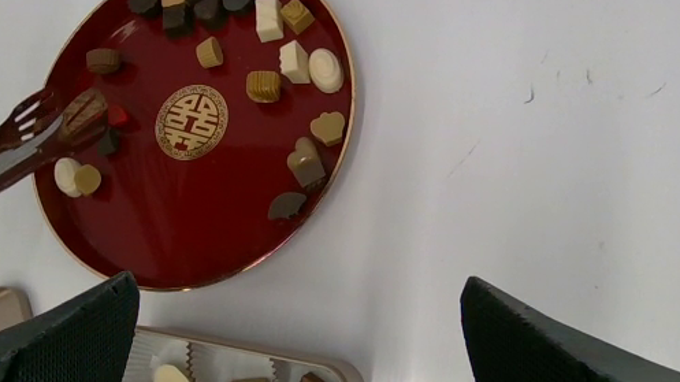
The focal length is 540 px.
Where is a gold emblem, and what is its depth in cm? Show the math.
Pixel: (193, 117)
Edges: (173, 157), (208, 88)
Span in the image = √((208 − 173)² + (157 − 88)²) = 77 px
True span ≈ 6.9 cm
Distance = focal length × true span / span in the image = 540 × 6.9 / 77 = 48.4 cm
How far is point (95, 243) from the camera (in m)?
0.469
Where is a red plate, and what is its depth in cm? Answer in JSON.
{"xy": [175, 222], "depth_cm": 45.1}
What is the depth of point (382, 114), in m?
0.426
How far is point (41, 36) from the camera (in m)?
0.551
